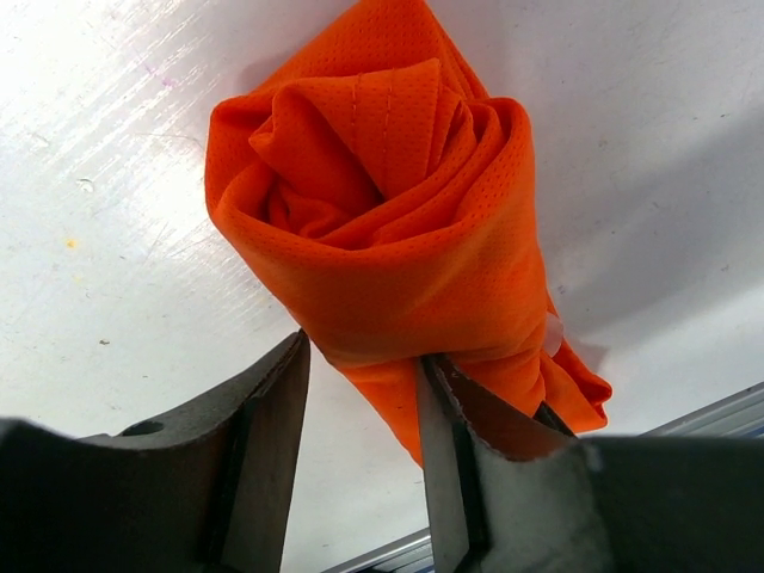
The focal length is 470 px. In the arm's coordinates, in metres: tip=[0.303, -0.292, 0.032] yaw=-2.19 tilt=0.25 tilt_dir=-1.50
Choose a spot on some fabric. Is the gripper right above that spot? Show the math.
Fabric: at (370, 178)
Going straight down, the gripper lands at: (361, 345)
Error right in the picture ≈ 0.002 m
Error up in the picture ≈ 0.061 m
Picture right, in the arm's axes = (cos(yaw), sin(yaw)) = (cos(-2.19), sin(-2.19)) = (-0.580, -0.814)
Picture up, in the arm's axes = (-sin(yaw), cos(yaw)) = (0.814, -0.580)
Move = error right × picture right + error up × picture up = 0.002 × (-0.580, -0.814) + 0.061 × (0.814, -0.580) = (0.048, -0.037) m
Goal = tip + move = (0.303, -0.292) + (0.048, -0.037) = (0.351, -0.329) m
Distance to move = √(0.048² + (-0.037)²) = 0.061 m
Lined up (within 0.02 m)? 0.061 ≥ 0.02, so no
